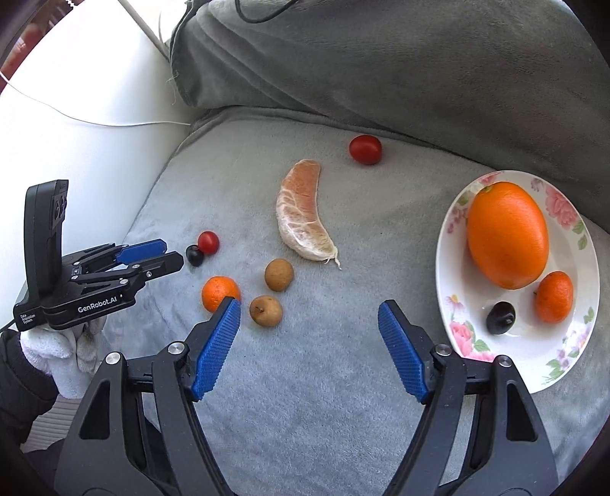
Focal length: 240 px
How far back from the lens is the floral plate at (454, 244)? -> about 14.6 cm
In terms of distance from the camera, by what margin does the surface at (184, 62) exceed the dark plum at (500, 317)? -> about 12.3 cm
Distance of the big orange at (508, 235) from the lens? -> about 10.2 cm
